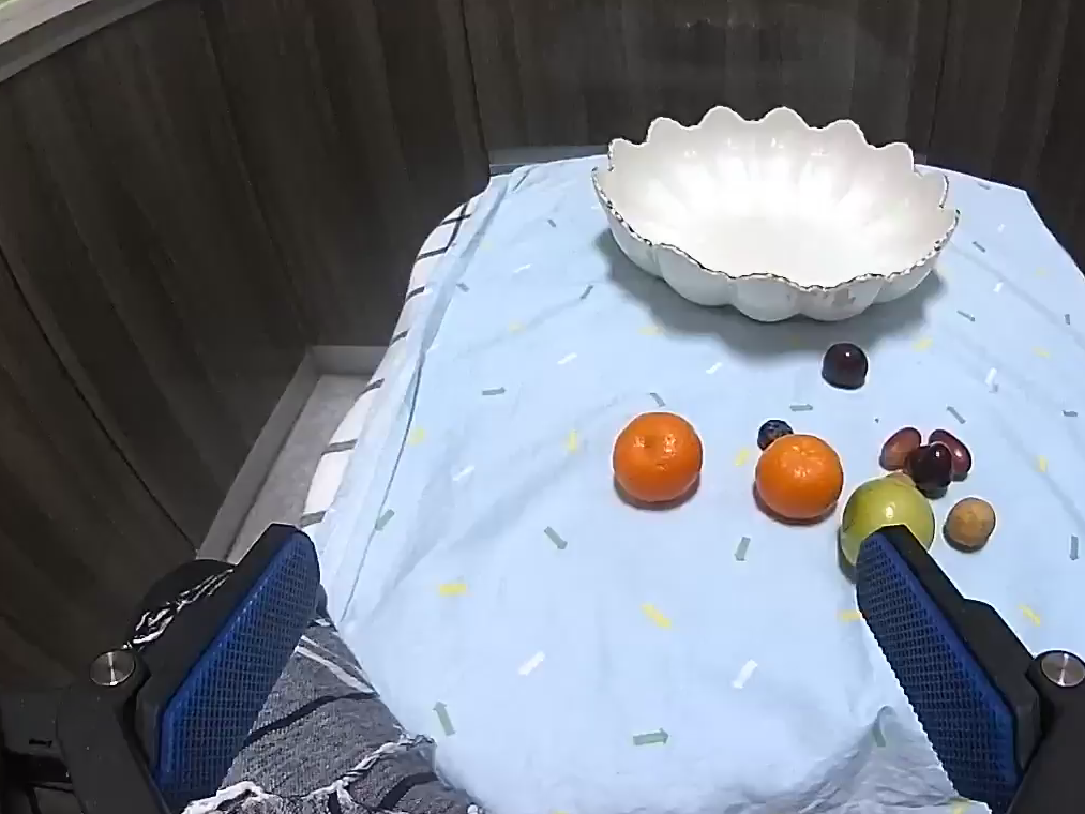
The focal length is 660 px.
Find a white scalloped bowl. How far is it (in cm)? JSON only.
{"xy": [775, 216], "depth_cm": 55.6}
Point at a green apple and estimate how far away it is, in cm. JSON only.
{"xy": [883, 502], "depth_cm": 27.8}
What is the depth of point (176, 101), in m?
0.698
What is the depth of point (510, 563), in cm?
31.7
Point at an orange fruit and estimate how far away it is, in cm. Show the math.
Pixel: (657, 454)
Edges: (657, 412), (657, 503)
Apparent size = 503 - 412 = 91 px
Real size ≈ 4.7 cm
Depth = focal length * real size / apparent size = 660 * 4.7 / 91 = 34.1 cm
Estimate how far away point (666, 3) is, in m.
0.683
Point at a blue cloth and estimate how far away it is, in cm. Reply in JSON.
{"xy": [633, 681], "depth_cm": 26.2}
